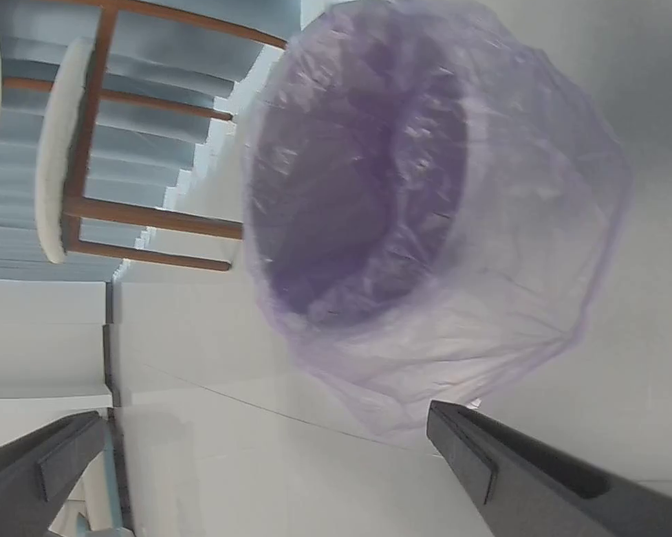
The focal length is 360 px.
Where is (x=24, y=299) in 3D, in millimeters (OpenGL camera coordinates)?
(-2929, -350, -2599)

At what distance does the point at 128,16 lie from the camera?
20.54 inches

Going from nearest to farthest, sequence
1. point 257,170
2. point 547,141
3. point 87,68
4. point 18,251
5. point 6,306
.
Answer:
point 547,141, point 257,170, point 87,68, point 18,251, point 6,306

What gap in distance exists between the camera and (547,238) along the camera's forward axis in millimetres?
140

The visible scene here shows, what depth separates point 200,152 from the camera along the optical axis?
40.67 inches

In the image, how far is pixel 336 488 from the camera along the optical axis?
56.8 centimetres

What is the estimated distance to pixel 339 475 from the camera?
1.854 ft

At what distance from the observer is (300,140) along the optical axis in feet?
0.970

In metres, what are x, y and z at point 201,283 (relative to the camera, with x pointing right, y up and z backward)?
(-0.436, -0.053, -1.105)

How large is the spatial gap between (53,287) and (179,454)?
8.546 feet

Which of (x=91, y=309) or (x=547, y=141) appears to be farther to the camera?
(x=91, y=309)

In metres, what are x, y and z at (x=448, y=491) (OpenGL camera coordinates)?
(0.148, -0.275, -0.405)

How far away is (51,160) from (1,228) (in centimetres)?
162.1

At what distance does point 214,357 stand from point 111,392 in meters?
2.800

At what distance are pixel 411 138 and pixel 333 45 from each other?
0.123 metres

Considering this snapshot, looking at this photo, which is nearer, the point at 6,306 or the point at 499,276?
the point at 499,276

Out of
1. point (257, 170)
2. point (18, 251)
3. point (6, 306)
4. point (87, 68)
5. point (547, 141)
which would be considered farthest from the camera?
point (6, 306)

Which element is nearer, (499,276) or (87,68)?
(499,276)

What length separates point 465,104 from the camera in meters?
0.143

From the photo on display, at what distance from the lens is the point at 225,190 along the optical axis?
95.4 centimetres

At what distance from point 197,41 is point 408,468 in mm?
883

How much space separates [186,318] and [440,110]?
125.5 cm

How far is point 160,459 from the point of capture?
5.260ft
